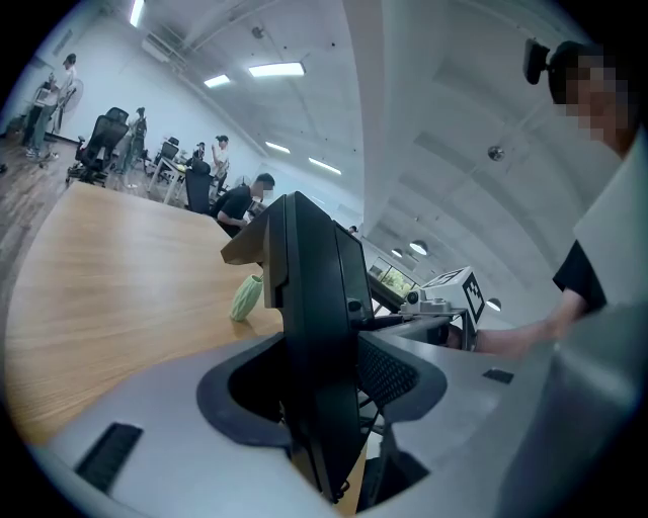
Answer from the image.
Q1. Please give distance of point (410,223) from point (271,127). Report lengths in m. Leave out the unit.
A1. 5.44

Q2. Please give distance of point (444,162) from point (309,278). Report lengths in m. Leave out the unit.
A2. 3.76

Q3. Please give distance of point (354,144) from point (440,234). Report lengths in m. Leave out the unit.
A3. 3.59

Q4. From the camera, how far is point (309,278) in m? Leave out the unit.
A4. 0.10

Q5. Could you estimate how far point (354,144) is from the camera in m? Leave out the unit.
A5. 3.20

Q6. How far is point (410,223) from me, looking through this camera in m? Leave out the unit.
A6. 4.46

